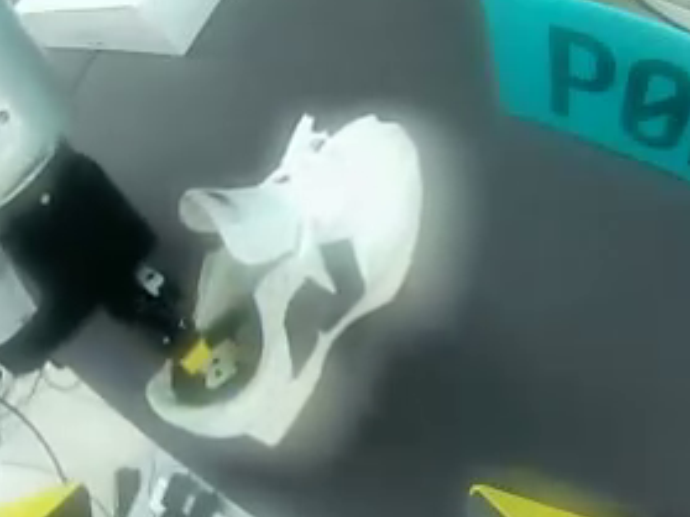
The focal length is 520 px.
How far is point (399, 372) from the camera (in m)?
0.399
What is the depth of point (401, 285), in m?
0.413
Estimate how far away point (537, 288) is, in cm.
36.4
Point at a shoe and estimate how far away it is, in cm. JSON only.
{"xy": [315, 248], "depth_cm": 35.8}
